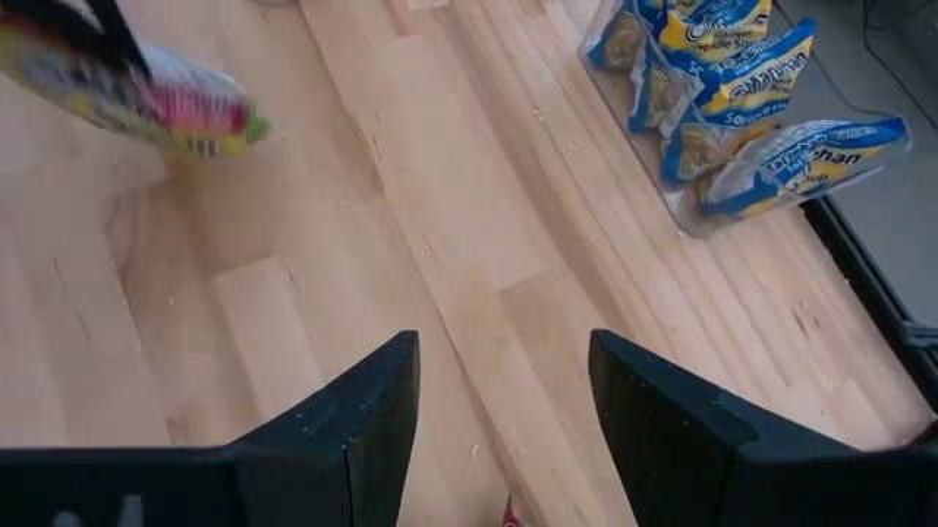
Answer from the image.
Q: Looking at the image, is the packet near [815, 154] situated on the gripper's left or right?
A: Right.
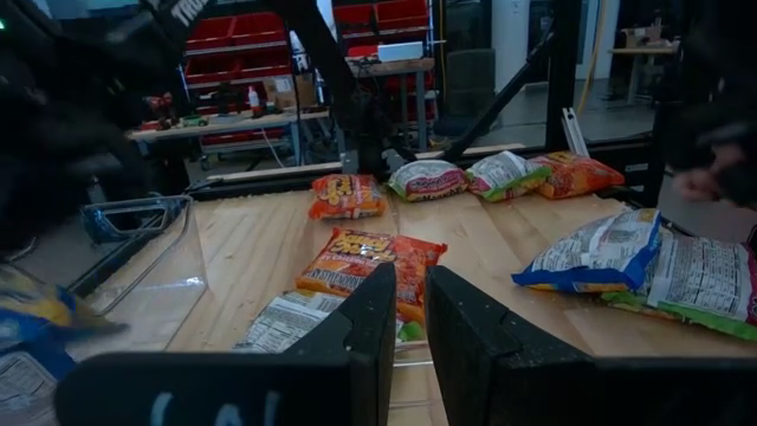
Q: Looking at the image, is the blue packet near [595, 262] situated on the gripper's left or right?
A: Right.
